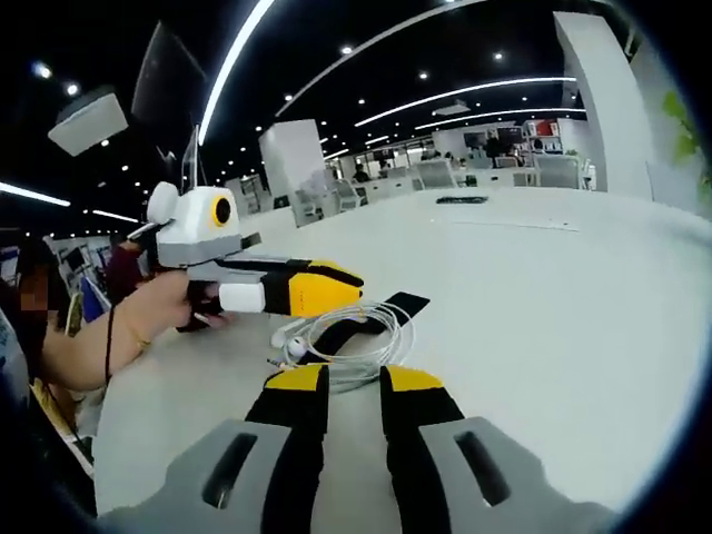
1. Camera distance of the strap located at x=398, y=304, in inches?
7.6in
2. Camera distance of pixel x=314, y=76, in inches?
113.2in
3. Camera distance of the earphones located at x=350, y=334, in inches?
6.6in
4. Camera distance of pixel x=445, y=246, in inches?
11.8in
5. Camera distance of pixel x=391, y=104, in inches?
178.8in
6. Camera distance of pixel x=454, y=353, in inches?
5.1in
